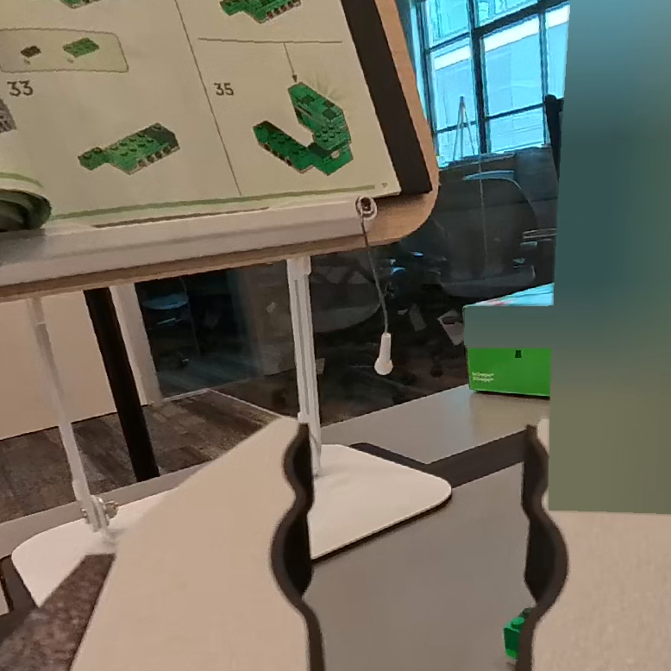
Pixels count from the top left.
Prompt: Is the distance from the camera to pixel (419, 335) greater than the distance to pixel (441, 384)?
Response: yes

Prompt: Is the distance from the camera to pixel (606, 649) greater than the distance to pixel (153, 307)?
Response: no

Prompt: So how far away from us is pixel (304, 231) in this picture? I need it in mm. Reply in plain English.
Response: Looking through the camera, pixel (304, 231) is about 390 mm away.

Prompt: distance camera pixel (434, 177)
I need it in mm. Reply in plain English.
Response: The distance from the camera to pixel (434, 177) is 448 mm.

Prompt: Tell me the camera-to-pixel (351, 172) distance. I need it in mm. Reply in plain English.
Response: Measured from the camera, pixel (351, 172) is 416 mm away.

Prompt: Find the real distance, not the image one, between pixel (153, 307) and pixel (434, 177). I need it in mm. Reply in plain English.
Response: The Euclidean distance from pixel (153, 307) to pixel (434, 177) measures 3707 mm.

